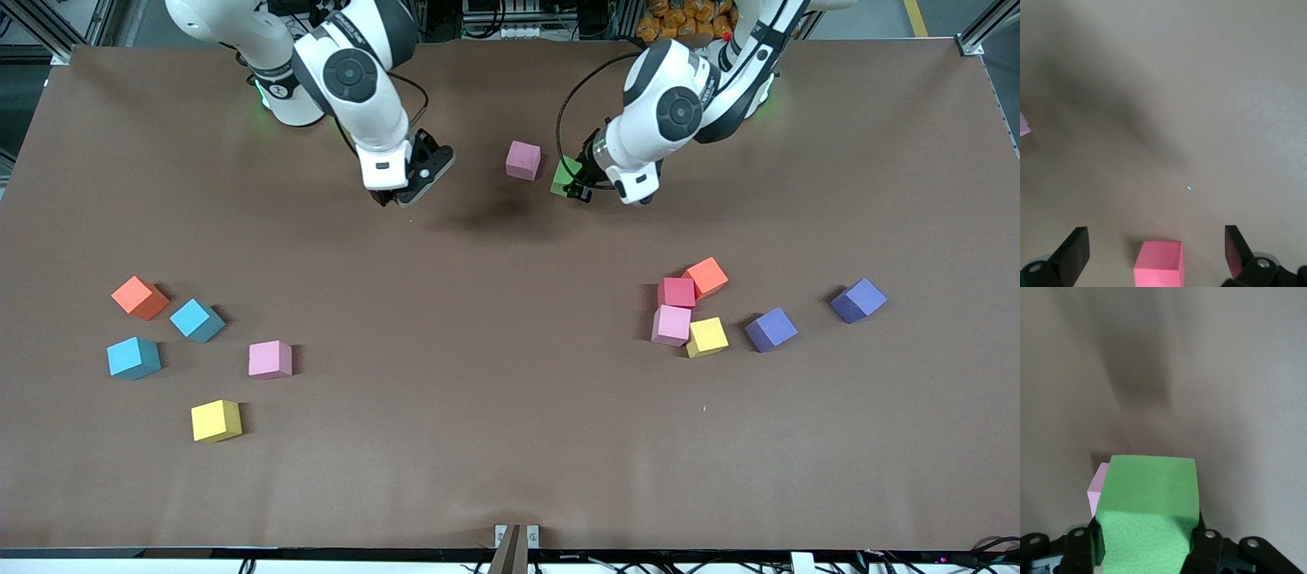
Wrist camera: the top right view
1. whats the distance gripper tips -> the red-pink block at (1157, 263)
About 164 mm straight-line.
